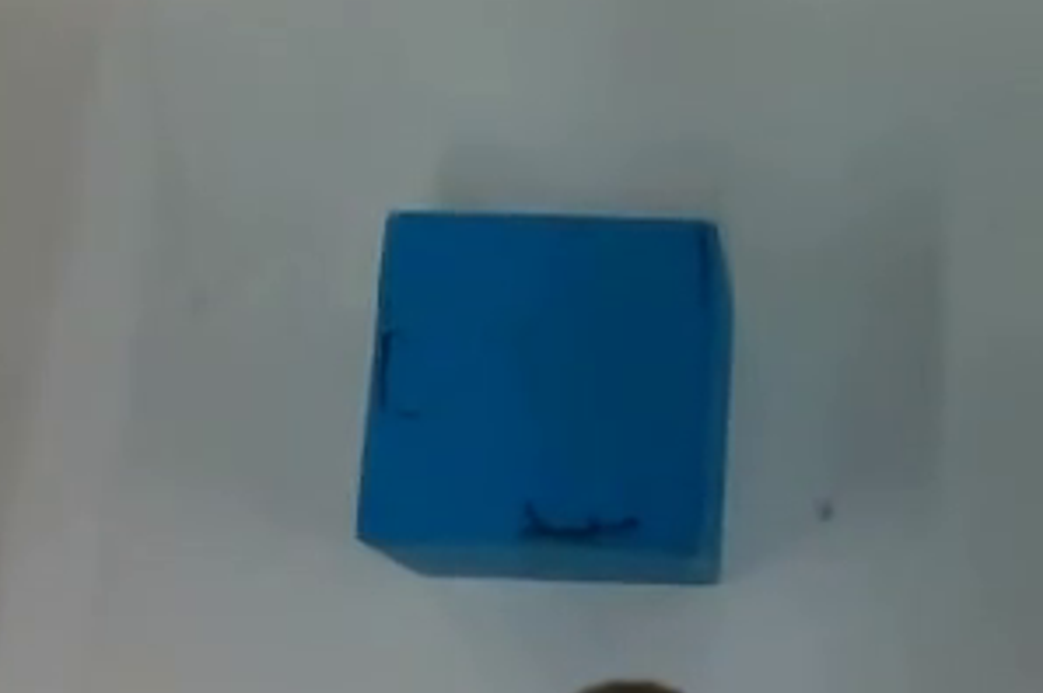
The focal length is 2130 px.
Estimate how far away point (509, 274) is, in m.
0.309
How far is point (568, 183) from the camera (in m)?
0.366
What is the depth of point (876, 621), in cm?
34.4
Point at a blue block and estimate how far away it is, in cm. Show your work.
Pixel: (547, 439)
Edge pixels: (371, 387), (725, 405)
Apparent size = √((725 - 371)² + (405 - 387)²) = 354 px
Physical size ≈ 5.1 cm
Distance from the camera = focal length × physical size / apparent size = 2130 × 5.1 / 354 = 30.7 cm
